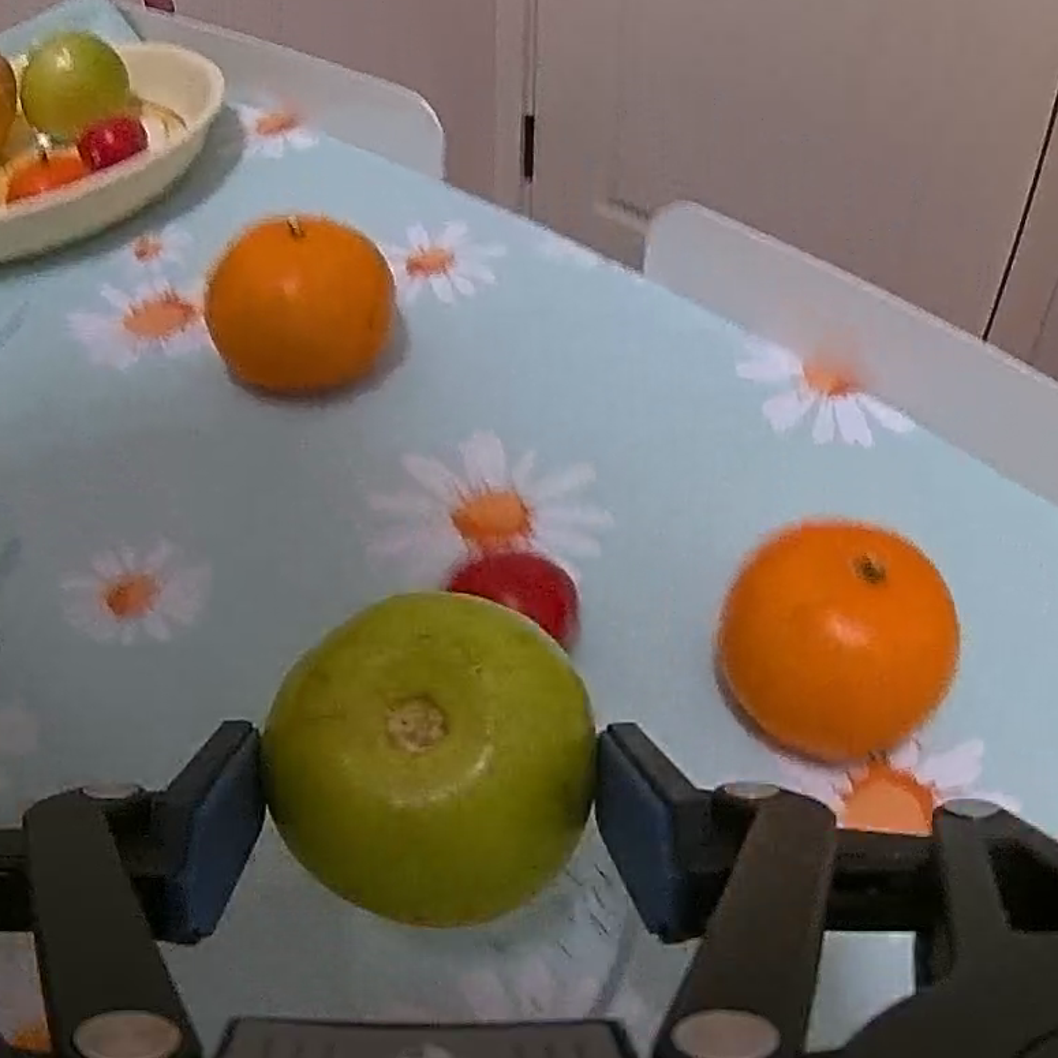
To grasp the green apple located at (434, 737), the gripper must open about 0.044 m.
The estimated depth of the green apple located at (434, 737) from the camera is 0.127 m.
